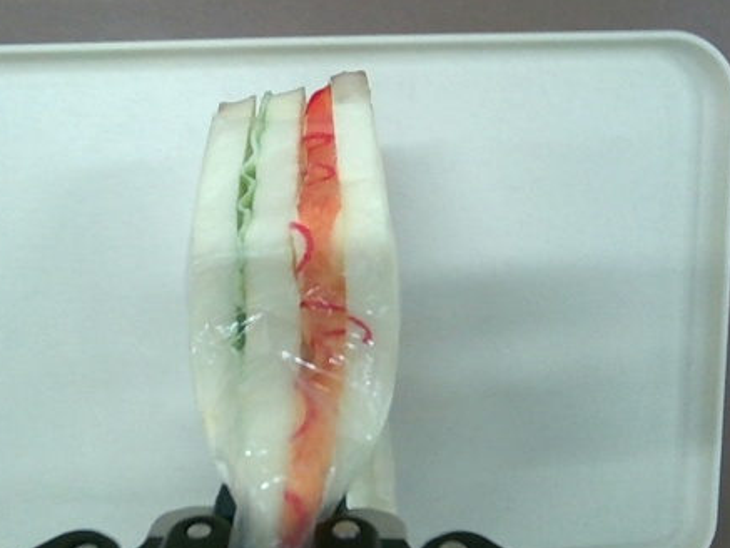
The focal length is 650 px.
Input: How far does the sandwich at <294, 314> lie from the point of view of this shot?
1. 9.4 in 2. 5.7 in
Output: 2. 5.7 in
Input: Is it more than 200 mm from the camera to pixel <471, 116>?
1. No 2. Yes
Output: 2. Yes
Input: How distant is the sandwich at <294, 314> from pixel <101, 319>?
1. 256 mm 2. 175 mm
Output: 2. 175 mm
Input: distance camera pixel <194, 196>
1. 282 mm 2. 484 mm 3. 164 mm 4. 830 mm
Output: 1. 282 mm
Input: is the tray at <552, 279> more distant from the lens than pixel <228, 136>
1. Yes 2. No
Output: 1. Yes
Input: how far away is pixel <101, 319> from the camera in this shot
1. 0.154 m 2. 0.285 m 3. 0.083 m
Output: 2. 0.285 m
